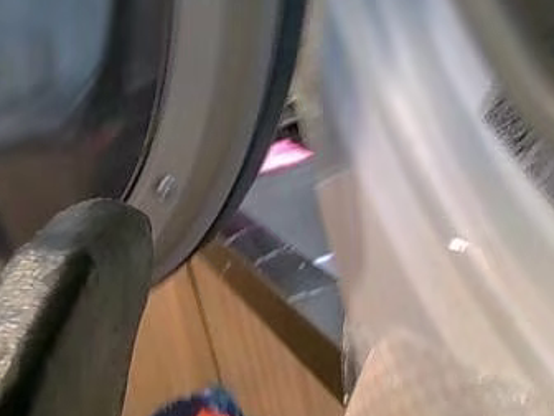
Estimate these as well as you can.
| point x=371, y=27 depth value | 22.8 cm |
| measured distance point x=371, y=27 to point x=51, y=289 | 18.3 cm |
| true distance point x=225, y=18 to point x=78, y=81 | 6.6 cm |
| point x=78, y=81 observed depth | 26.1 cm |
